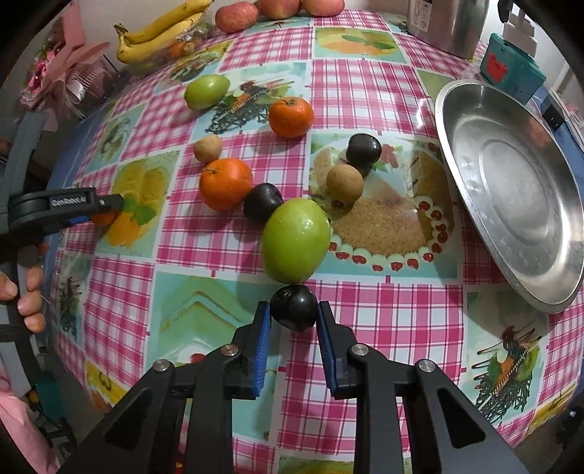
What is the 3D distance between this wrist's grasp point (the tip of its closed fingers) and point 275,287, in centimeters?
2.6

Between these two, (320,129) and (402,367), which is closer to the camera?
(402,367)

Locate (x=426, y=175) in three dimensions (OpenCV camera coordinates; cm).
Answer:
(10.6, -5.9, 14.6)

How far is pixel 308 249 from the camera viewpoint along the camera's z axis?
0.117 meters

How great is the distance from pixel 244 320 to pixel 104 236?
0.664 ft

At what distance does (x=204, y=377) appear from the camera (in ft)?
0.201

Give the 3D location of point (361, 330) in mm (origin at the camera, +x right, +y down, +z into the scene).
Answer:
(45, 51, 132)

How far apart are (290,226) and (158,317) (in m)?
0.136

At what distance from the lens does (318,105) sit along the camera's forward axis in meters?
0.175

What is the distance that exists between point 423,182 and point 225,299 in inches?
6.83

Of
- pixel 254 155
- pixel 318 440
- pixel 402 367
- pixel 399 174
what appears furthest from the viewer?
pixel 254 155

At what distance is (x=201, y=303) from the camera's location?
0.508 ft

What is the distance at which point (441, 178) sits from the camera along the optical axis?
0.143 metres

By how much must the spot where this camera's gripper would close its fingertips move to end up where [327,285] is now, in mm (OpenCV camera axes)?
(23, -14, 15)

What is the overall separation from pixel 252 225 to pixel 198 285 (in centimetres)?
6.2

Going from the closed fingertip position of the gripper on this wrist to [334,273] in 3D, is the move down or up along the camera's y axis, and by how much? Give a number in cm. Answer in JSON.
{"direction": "up", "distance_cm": 2.2}

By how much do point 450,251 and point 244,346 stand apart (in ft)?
0.483

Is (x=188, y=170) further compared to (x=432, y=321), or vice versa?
(x=188, y=170)

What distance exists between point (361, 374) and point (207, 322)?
120mm

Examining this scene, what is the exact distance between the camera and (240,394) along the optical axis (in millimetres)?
65

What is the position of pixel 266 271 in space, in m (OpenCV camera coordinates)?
(-0.014, 0.012, 0.129)

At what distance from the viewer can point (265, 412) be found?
0.123m

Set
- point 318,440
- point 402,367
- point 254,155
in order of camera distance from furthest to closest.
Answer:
1. point 254,155
2. point 318,440
3. point 402,367

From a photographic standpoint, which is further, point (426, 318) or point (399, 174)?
point (399, 174)

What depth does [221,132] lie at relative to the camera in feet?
0.618

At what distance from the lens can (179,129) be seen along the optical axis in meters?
0.203

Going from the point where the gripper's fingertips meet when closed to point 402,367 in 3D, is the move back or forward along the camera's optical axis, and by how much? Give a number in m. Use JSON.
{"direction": "back", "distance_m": 0.060}
